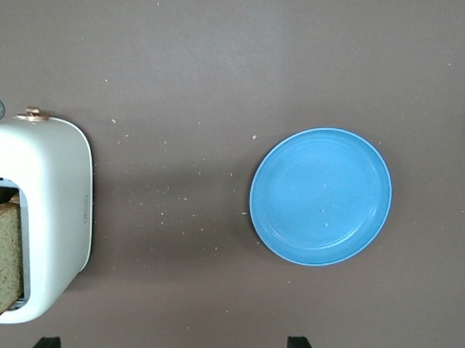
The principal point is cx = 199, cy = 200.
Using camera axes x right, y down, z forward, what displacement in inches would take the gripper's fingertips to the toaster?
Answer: -6.3, -4.2, 8.8
